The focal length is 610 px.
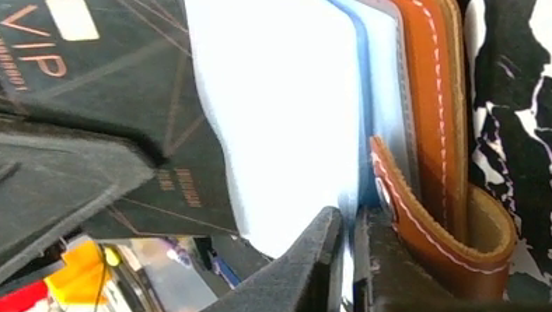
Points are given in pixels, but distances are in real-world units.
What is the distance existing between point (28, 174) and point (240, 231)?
0.199 ft

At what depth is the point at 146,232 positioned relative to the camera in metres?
0.20

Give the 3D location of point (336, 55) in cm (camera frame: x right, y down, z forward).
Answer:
(1.1, -1.9, 11.2)

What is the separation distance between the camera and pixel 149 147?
0.18 meters

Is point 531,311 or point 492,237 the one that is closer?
point 531,311

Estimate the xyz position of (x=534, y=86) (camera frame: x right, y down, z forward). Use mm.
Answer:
(39, -11, 88)

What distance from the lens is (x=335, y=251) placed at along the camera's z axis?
0.402ft

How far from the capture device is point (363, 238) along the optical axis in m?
0.12

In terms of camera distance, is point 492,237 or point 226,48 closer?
point 492,237

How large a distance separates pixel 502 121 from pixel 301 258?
42 millimetres

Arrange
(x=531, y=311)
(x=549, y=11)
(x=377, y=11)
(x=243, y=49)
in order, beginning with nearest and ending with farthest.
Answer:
1. (x=531, y=311)
2. (x=549, y=11)
3. (x=377, y=11)
4. (x=243, y=49)

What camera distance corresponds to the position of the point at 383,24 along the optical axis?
10.1 cm

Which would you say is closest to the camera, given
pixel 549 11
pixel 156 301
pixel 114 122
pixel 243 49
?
pixel 549 11

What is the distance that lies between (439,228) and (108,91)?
99mm

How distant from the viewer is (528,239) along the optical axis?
10.7cm

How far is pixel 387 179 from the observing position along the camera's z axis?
0.359 feet

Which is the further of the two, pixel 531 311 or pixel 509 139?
pixel 509 139

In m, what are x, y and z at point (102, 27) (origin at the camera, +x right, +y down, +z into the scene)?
(-0.041, -0.031, 0.154)

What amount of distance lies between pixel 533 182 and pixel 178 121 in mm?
100

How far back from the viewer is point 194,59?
0.513ft

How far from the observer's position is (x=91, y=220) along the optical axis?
193mm

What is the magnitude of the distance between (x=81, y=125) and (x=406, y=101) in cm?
10.1

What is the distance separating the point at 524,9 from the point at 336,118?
0.157 ft
